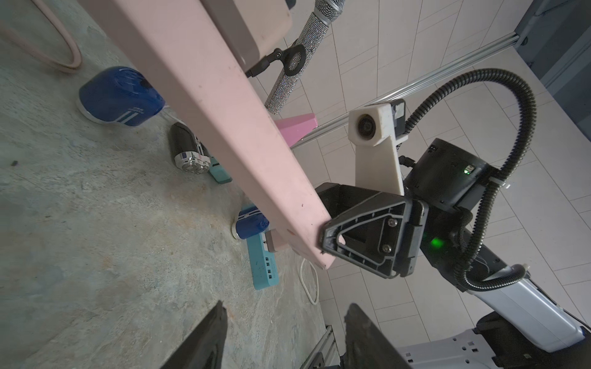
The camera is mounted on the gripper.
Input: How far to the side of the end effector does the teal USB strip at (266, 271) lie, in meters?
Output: 0.039 m to the left, more or less.
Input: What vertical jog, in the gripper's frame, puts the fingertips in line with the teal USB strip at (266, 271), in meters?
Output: The up/down move of the end effector in its own frame that lines it up with the teal USB strip at (266, 271) is 0.207 m down.
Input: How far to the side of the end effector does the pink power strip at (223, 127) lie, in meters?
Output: 0.030 m to the left, more or less.
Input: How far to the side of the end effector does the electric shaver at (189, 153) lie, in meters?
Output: 0.140 m to the left, more or less.
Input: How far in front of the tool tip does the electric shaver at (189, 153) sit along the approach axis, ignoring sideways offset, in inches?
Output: It's 8.9 in.
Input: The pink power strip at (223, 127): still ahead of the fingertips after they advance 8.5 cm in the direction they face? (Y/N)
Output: N
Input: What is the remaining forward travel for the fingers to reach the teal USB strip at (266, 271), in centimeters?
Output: The teal USB strip at (266, 271) is 22.0 cm ahead.
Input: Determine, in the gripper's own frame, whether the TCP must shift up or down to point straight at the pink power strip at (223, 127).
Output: In gripper coordinates, the vertical direction toward the pink power strip at (223, 127) is up.
